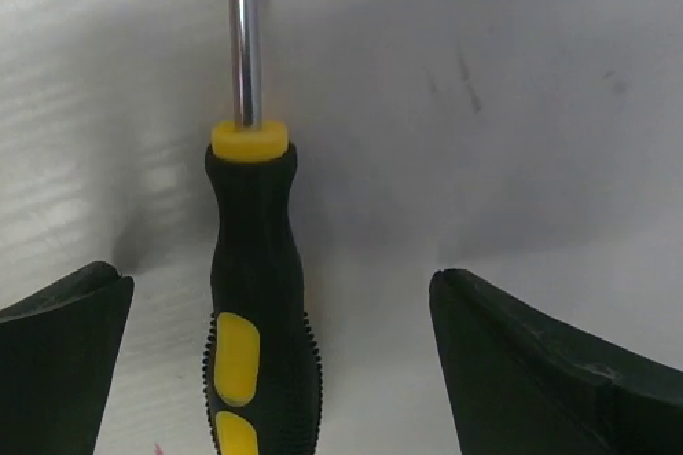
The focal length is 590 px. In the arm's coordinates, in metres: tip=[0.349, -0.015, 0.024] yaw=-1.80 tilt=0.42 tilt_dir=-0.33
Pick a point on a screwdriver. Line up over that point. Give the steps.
Screwdriver: pixel (261, 359)
Spot straight below the gripper: (278, 272)
Gap right in the picture ≈ -0.004 m
Gap up in the picture ≈ -0.014 m
Picture right, in the arm's axes = (cos(yaw), sin(yaw)) = (cos(-1.80), sin(-1.80)) = (-0.227, -0.974)
Picture up, in the arm's axes = (-sin(yaw), cos(yaw)) = (0.974, -0.227)
Move = gap right × picture right + gap up × picture up = -0.004 × (-0.227, -0.974) + (-0.014) × (0.974, -0.227) = (-0.013, 0.007) m
New position = tip + move = (0.349, -0.015) + (-0.013, 0.007) = (0.336, -0.008) m
Length of the move = √((-0.013)² + 0.007²) = 0.015 m
Lined up to begin with (within 0.02 m)? 0.015 < 0.02, so yes
